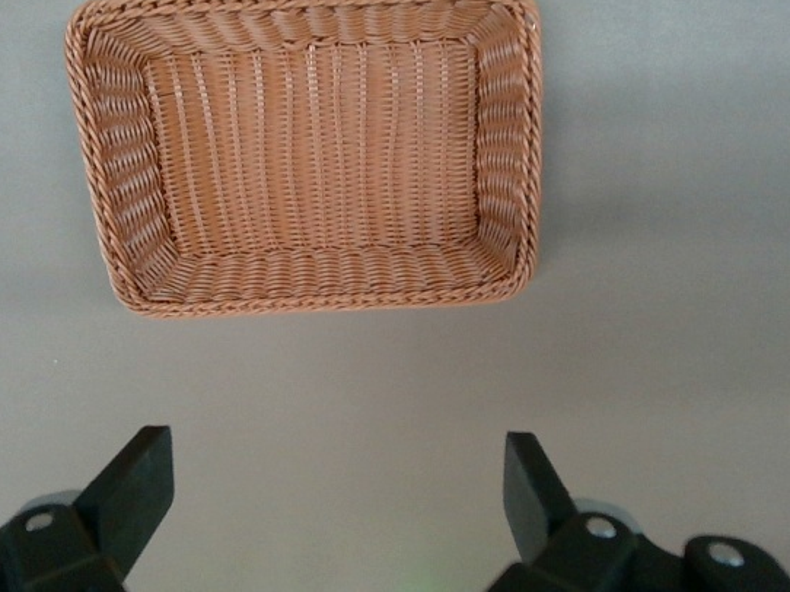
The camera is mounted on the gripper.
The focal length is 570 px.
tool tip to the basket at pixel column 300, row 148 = 353 mm.
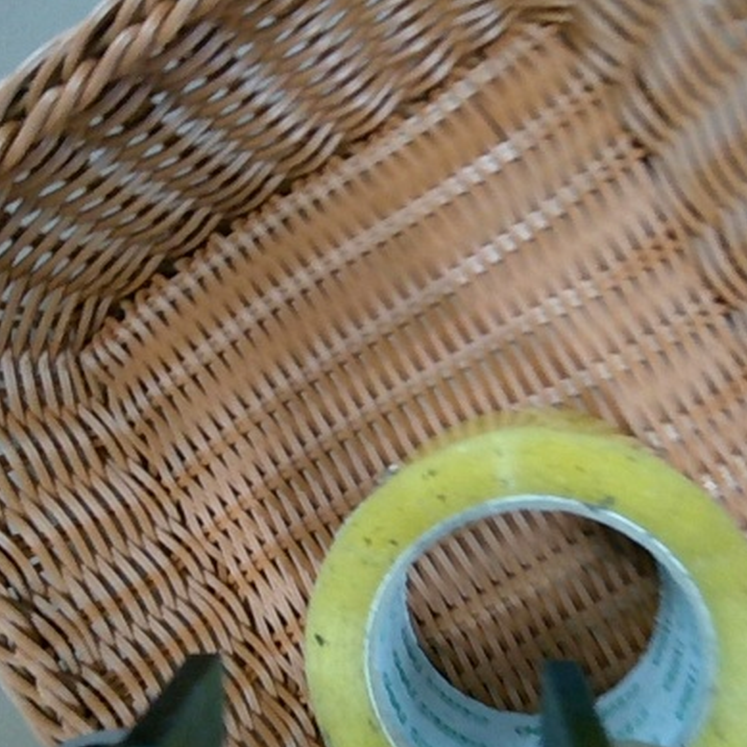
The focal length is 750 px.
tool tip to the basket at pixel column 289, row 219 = 138 mm.
